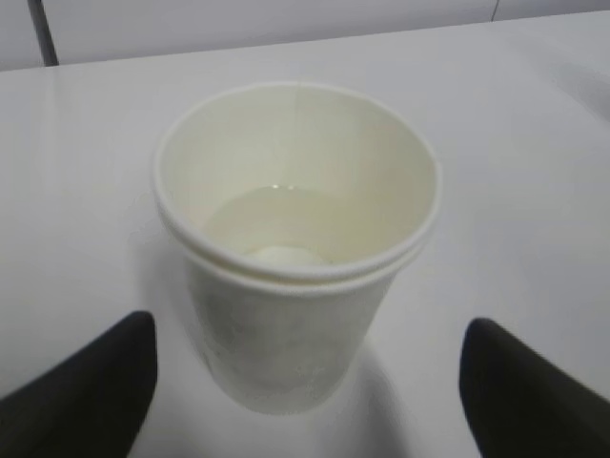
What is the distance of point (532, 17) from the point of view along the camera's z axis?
0.465 meters

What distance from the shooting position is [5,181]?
8.60 inches

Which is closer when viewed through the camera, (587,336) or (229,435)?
(229,435)

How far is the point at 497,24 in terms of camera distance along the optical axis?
44.2 cm

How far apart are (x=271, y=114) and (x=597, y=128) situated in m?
0.264

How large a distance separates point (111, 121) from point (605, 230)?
0.866ft

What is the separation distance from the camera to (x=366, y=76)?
0.336 m

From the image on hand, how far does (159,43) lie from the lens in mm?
334

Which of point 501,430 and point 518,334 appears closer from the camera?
point 501,430

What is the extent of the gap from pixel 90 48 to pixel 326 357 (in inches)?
11.19

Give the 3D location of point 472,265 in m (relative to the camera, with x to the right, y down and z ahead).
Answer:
(0.073, 0.023, 0.205)

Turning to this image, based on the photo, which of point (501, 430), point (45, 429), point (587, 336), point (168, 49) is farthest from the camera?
point (168, 49)

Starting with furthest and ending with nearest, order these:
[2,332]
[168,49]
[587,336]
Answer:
[168,49] > [587,336] > [2,332]

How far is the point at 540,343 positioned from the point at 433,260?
2.02 inches

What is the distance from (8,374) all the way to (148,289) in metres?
0.051

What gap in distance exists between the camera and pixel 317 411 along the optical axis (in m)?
0.150

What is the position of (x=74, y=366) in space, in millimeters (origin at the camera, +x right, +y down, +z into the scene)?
(-40, 26, 82)

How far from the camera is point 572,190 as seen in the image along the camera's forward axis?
0.255 meters

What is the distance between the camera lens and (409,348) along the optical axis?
0.171 meters

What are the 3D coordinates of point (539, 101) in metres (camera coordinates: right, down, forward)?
(0.165, -0.078, 0.331)

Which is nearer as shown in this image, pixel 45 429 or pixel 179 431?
pixel 45 429

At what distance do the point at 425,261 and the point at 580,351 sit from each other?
65mm

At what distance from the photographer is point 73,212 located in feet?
0.682
